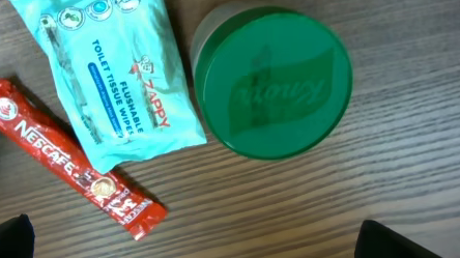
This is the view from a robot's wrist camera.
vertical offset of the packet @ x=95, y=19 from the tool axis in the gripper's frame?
4.2 centimetres up

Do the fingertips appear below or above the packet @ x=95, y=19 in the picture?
below

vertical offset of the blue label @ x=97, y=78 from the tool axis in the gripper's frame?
0.8 centimetres up

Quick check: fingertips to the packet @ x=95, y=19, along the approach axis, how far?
~11.2 centimetres

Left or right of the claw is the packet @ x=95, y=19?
left

